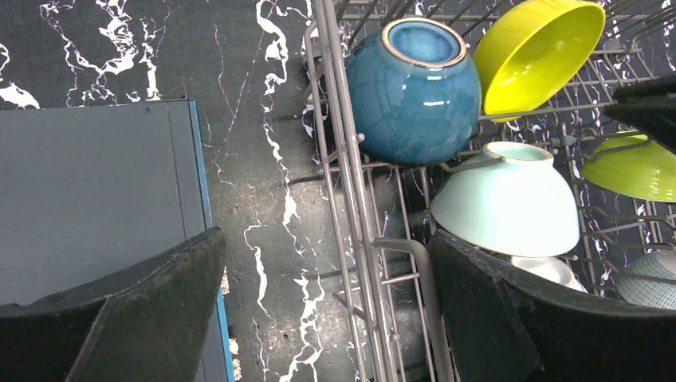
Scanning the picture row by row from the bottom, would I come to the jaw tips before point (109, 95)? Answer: Yes.
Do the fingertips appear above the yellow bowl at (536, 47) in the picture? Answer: No.
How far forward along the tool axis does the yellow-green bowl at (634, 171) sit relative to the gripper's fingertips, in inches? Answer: Roughly 5.2 inches.
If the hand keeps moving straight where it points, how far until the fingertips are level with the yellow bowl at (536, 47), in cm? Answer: Roughly 22.6 centimeters.
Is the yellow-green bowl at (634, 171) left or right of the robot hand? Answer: Right.
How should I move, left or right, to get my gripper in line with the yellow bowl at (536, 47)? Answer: Right.
